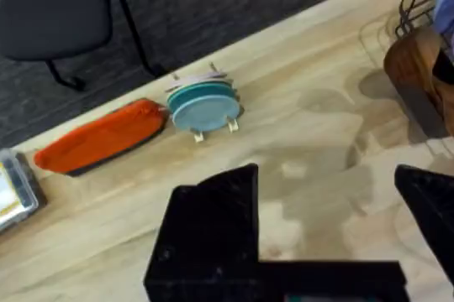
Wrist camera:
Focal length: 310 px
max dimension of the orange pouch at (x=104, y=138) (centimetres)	23.4
